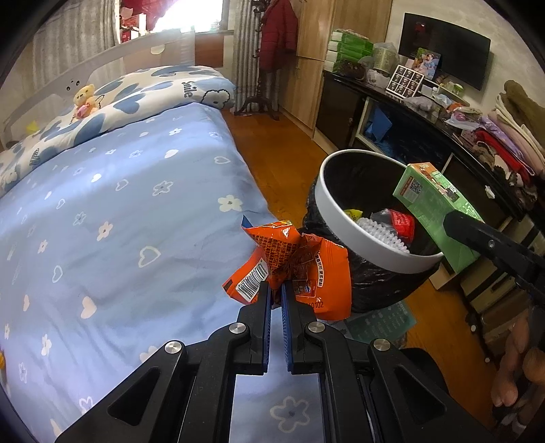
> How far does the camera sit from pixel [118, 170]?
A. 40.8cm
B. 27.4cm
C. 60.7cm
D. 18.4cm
A
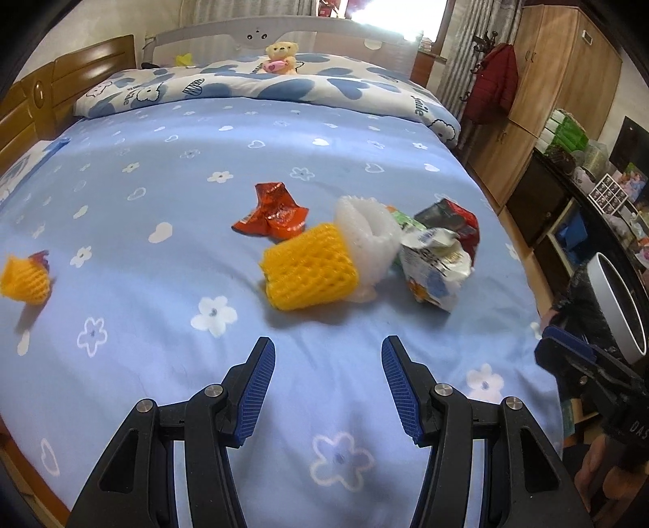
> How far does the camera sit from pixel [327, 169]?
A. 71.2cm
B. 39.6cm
B
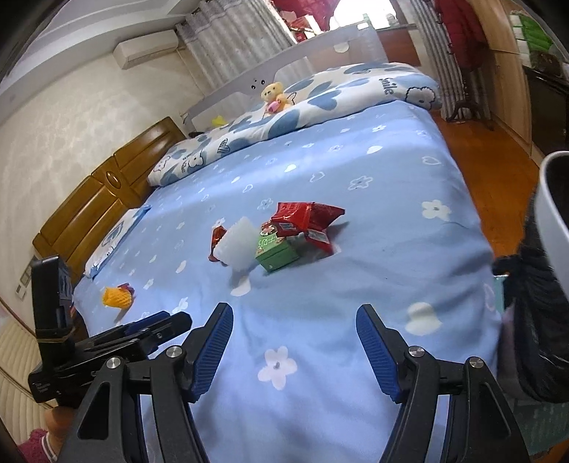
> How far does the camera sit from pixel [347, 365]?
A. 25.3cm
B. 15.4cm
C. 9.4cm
B
